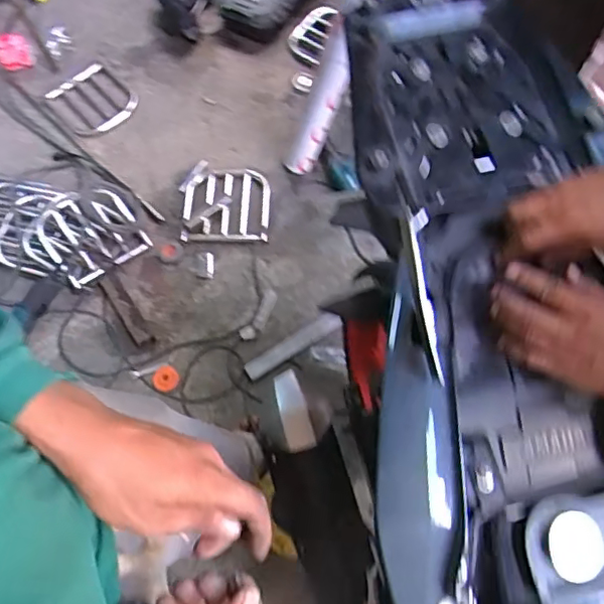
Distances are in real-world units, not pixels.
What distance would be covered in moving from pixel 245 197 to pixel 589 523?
1309 mm

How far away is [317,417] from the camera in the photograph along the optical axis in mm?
924

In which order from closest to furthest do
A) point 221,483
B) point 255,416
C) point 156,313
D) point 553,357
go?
1. point 221,483
2. point 553,357
3. point 255,416
4. point 156,313

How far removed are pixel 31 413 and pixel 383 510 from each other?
1.260 ft

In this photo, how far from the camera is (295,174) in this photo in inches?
67.40

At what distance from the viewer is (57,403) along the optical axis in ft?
1.223

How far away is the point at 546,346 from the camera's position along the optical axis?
53.7 centimetres

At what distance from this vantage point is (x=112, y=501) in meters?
0.365

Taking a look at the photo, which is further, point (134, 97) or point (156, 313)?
point (134, 97)

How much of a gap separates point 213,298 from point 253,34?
3.131ft

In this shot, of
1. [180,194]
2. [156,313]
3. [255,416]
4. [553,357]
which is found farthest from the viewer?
[180,194]

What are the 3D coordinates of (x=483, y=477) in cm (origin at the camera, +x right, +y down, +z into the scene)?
(17.0, 16.5, 53.9)

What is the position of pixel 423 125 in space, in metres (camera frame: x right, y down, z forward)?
(0.126, -0.183, 0.597)

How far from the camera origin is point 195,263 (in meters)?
1.588

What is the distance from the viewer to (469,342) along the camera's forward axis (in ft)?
1.906

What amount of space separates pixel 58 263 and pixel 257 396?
2.193ft

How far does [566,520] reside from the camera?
589mm

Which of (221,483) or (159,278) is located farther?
(159,278)

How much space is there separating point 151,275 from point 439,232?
3.858ft

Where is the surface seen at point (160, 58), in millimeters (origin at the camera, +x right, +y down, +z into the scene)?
(-479, -824, 1948)

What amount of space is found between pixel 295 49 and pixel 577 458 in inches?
66.10

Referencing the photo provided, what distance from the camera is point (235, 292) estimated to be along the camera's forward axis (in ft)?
5.085
